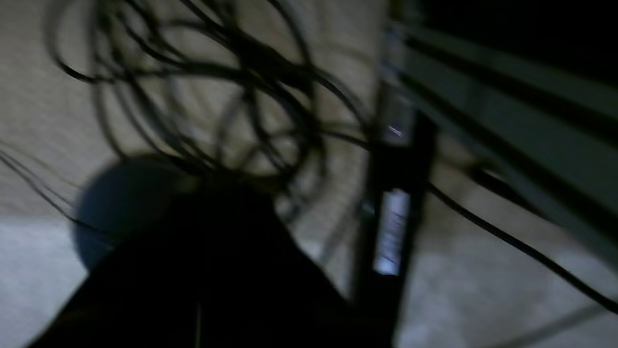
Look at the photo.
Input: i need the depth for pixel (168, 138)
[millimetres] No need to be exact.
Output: 646 mm
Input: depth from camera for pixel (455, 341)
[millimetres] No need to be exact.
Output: 770 mm
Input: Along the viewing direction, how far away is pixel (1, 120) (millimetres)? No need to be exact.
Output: 617 mm
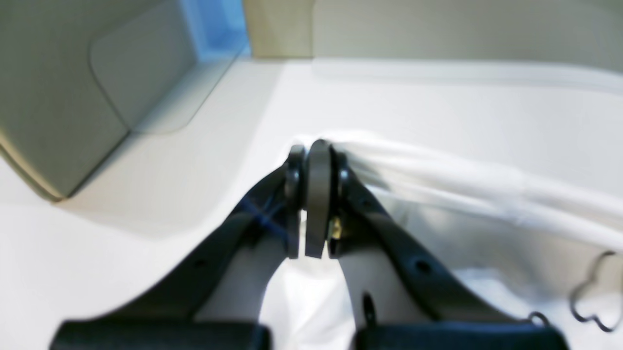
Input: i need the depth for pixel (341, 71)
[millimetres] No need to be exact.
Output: 401 mm
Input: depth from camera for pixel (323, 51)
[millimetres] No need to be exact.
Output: 429 mm
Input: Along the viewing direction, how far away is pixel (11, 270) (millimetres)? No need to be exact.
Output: 203 mm
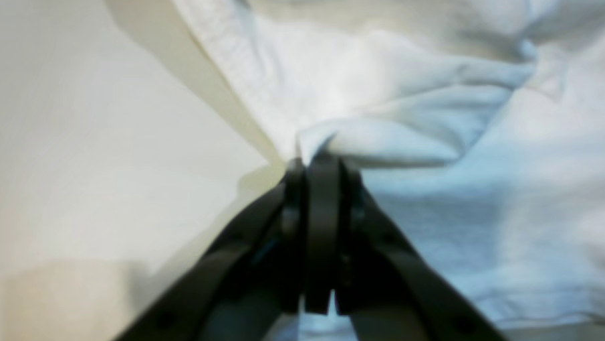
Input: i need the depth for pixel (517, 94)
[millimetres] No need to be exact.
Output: 139 mm
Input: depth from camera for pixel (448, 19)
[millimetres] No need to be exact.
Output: 133 mm
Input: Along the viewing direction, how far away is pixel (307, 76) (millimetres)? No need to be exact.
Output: 133 mm
